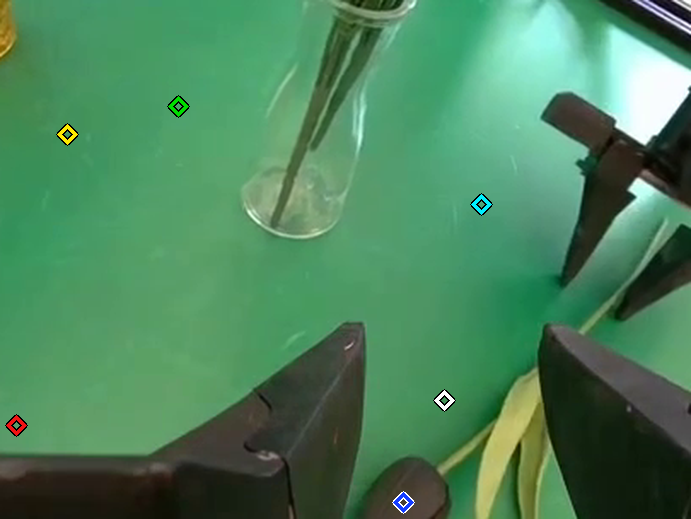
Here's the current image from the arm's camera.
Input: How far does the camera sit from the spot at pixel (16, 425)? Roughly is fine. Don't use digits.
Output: twenty-four centimetres
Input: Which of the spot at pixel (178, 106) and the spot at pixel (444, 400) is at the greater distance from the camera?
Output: the spot at pixel (178, 106)
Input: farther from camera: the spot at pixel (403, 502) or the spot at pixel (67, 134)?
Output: the spot at pixel (67, 134)
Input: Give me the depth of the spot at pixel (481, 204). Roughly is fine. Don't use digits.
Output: thirty-seven centimetres
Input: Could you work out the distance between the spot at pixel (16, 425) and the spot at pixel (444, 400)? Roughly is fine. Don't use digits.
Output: twenty centimetres
